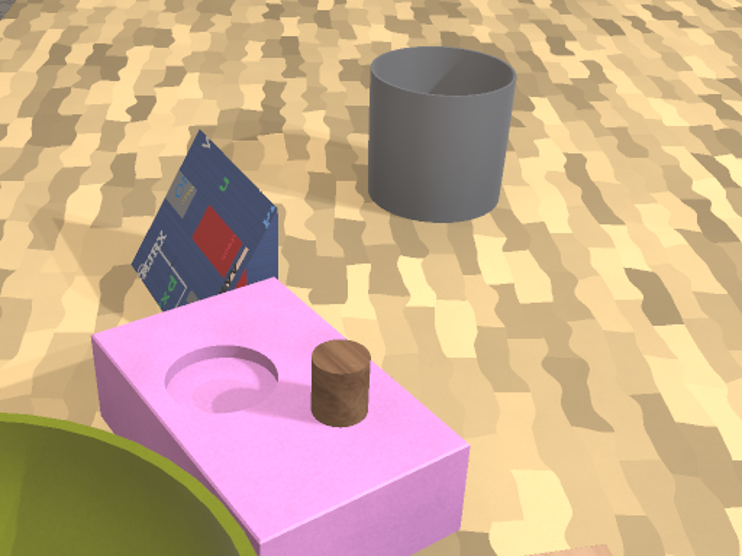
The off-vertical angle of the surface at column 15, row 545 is 35 degrees.
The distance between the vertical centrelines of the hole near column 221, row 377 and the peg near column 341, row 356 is 31 mm.
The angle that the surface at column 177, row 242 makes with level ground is 59 degrees.
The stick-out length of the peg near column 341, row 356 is 15 mm.
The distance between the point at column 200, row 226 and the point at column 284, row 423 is 101 mm.
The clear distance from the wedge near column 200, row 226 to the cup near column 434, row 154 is 71 mm.
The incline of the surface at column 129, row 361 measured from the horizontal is 0 degrees.
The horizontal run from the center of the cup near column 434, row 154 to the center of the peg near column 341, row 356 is 175 mm.
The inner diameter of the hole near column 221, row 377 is 28 mm.
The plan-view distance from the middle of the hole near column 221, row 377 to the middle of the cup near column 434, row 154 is 173 mm.
